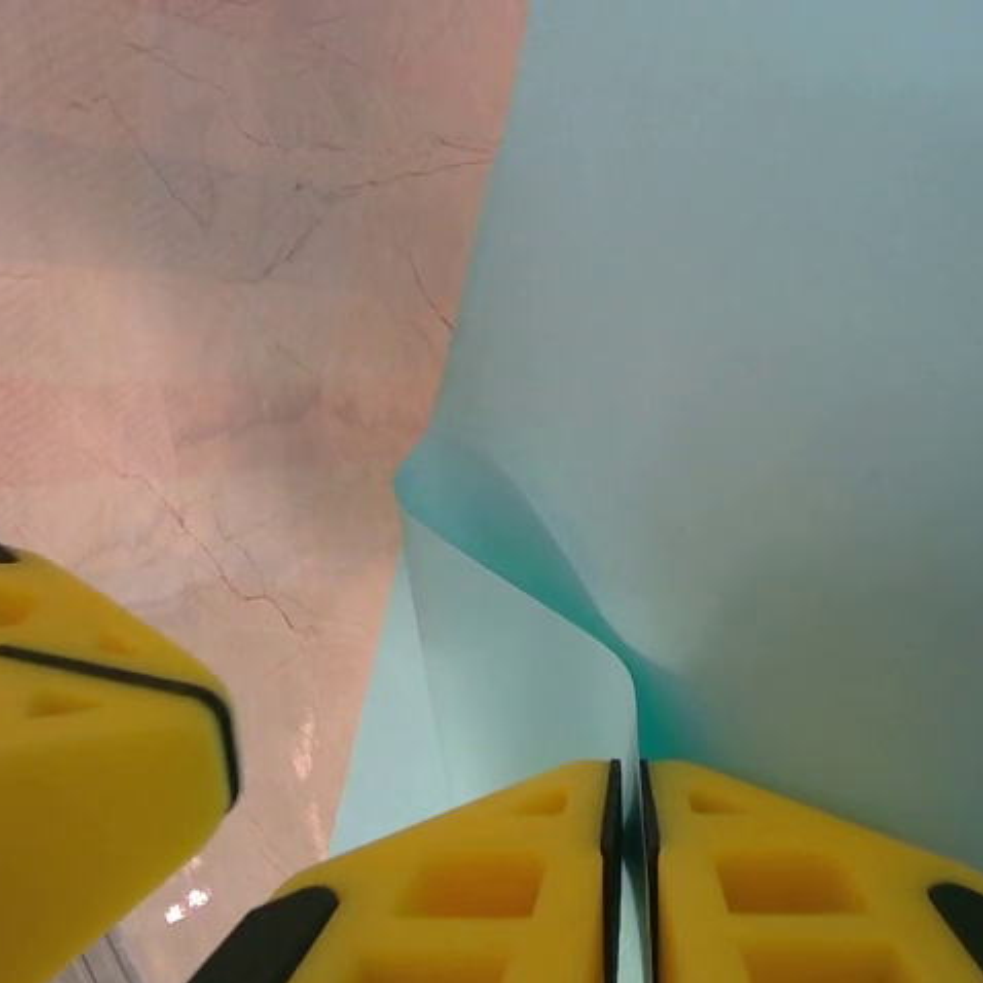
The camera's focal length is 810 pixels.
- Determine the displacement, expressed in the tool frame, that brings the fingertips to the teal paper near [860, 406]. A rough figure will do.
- Go 2 cm to the right, 5 cm up and 1 cm forward.
